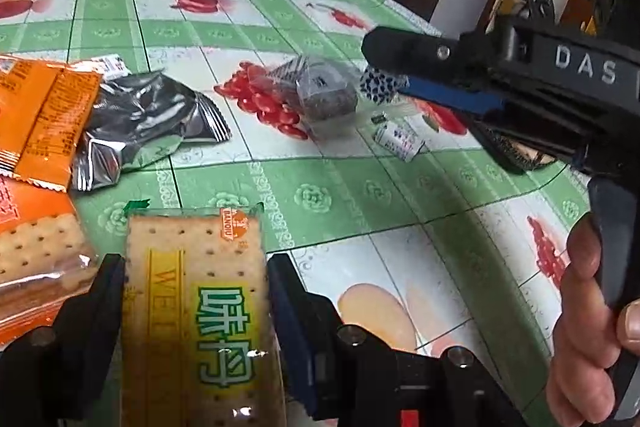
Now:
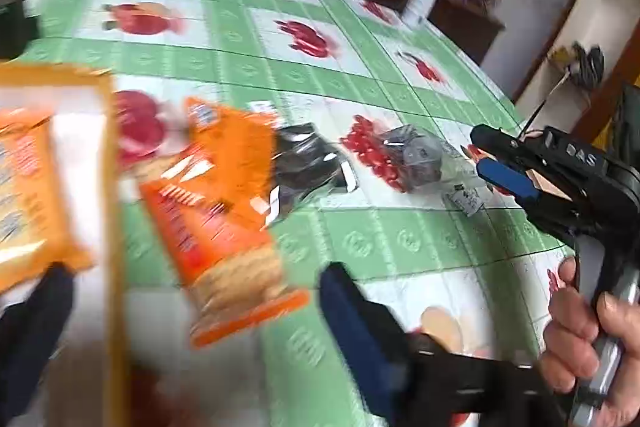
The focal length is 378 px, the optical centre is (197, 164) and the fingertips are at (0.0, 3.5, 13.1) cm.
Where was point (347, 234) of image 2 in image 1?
[212, 196]
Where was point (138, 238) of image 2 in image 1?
out of view
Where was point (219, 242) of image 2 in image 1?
out of view
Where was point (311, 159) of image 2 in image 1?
[151, 104]
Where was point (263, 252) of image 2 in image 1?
[58, 225]
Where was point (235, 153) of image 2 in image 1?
[35, 106]
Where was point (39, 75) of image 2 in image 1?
out of view
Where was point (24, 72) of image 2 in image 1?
out of view
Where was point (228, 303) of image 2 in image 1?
[5, 294]
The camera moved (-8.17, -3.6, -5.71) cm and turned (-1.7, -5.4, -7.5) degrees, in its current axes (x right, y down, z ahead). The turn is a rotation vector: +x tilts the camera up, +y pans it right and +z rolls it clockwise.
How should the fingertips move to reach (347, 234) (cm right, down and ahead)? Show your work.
Same point in image 1: (212, 196)
Lens distortion: too large to triangulate
Depth by eye ≈ 24.7 cm
Right of the camera ≈ 10.5 cm
Down from the camera ≈ 4.9 cm
Offset = (right, down, depth) - fingertips = (10.5, 4.9, 24.7) - (0.0, 3.5, 13.1) = (10.5, 1.4, 11.6) cm
Between the fingers? no
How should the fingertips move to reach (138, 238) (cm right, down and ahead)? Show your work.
Same point in image 1: out of view, so can't triangulate
Depth by eye ≈ 21.8 cm
Right of the camera ≈ -3.5 cm
Down from the camera ≈ 4.4 cm
Offset = (right, down, depth) - fingertips = (-3.5, 4.4, 21.8) - (0.0, 3.5, 13.1) = (-3.5, 0.9, 8.7) cm
Between the fingers? no
